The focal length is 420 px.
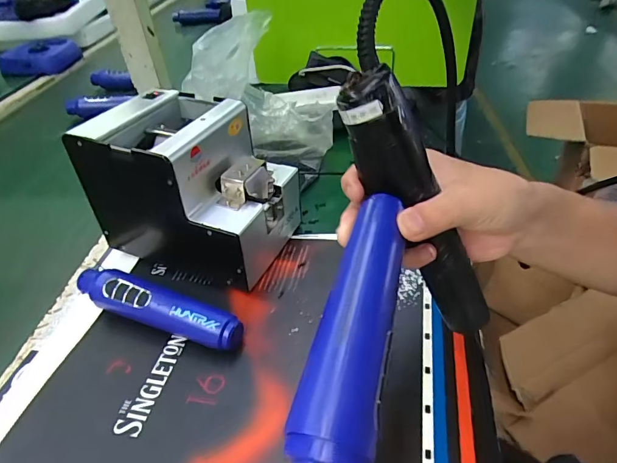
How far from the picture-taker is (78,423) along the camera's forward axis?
1.049ft

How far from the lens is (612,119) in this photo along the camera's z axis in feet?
3.60

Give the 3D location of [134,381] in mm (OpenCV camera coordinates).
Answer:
(-146, 125, 348)

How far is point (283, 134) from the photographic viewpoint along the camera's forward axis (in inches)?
20.92

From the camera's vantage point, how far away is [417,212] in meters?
0.24

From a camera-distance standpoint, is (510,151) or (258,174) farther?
(510,151)

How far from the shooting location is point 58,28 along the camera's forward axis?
1084 millimetres

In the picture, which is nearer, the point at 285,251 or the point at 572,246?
the point at 572,246

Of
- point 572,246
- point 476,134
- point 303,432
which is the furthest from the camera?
point 476,134

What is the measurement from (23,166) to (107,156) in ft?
1.34

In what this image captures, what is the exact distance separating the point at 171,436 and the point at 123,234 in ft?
0.78

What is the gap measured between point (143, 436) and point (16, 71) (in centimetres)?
101.9

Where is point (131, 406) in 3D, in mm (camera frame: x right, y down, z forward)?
(-141, 139, 331)

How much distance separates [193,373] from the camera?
0.35m

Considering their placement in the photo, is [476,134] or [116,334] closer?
[116,334]

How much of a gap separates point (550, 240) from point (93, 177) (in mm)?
401

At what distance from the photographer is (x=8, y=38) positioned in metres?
1.08

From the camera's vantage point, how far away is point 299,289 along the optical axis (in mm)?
411

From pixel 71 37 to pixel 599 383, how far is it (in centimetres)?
163.2

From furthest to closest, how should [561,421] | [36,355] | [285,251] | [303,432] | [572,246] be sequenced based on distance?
[561,421] → [285,251] → [36,355] → [572,246] → [303,432]

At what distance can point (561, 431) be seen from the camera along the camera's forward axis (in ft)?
3.25

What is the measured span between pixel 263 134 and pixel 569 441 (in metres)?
1.03

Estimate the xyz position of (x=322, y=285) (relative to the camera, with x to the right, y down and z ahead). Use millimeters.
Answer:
(14, 53, 411)
